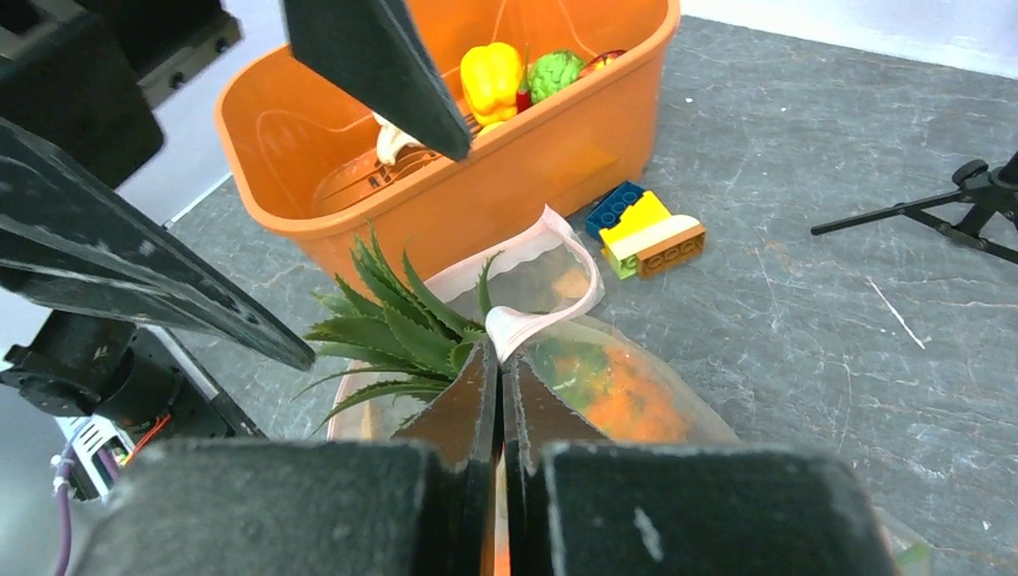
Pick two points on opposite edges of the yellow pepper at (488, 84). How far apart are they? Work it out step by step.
Physical size ≈ 6.7 cm
Endpoints: (463, 90), (523, 76)
Size in pixels = √((523 − 463)² + (90 − 76)²) = 62 px
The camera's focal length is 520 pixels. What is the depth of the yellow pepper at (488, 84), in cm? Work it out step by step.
Depth = focal length × physical size ÷ size in pixels = 520 × 6.7 ÷ 62 = 56.2 cm
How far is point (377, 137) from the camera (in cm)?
60.6
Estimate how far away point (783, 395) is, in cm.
38.8
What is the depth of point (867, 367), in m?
0.386
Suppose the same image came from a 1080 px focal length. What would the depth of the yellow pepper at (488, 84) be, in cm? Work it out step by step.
Depth = focal length × physical size ÷ size in pixels = 1080 × 6.7 ÷ 62 = 116.7 cm
